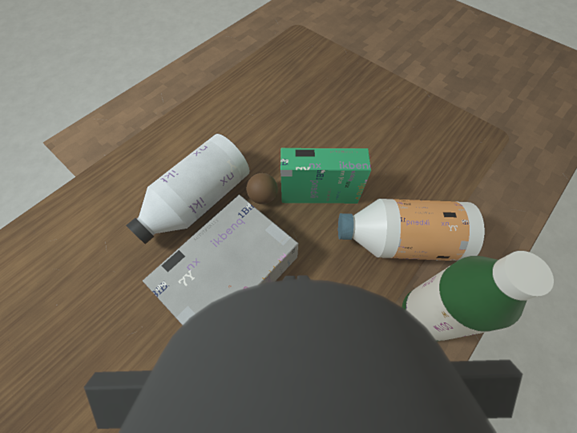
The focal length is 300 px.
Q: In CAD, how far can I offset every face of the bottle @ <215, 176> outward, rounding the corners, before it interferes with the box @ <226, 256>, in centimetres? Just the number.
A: 2.5
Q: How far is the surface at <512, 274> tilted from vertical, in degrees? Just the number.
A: 89
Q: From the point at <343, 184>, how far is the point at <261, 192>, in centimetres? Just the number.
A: 9.9
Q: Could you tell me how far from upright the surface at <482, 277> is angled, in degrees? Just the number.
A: 27
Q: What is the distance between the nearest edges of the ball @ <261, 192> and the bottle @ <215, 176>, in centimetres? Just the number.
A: 0.8
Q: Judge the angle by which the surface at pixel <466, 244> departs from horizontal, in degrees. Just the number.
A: 50
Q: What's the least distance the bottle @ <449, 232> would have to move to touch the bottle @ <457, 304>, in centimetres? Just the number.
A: 2.4
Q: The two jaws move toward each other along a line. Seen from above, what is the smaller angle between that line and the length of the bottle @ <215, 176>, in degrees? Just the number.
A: 47
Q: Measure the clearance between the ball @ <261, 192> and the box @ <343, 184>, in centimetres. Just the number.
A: 0.5
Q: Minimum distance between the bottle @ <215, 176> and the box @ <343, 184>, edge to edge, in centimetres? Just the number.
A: 4.2
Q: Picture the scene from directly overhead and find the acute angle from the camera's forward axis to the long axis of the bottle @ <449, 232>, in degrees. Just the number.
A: 87
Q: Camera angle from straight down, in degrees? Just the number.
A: 27
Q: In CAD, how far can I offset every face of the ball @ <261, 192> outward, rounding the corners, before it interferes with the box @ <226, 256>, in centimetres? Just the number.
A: 1.4
